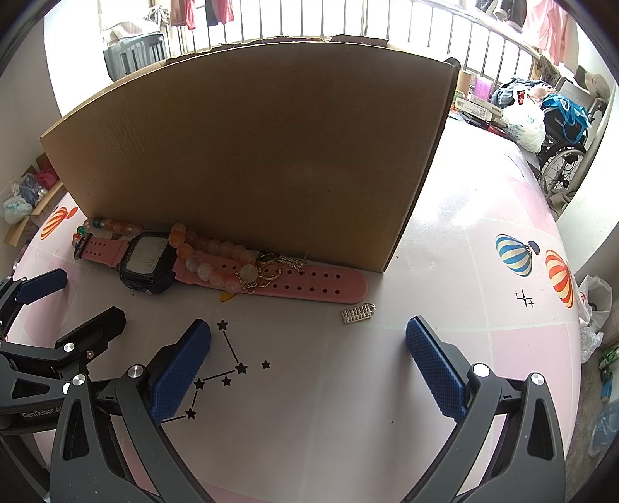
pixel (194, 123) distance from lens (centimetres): 6.5
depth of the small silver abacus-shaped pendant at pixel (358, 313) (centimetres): 11.6
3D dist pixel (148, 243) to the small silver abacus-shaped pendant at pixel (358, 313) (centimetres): 12.6
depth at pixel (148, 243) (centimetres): 11.9
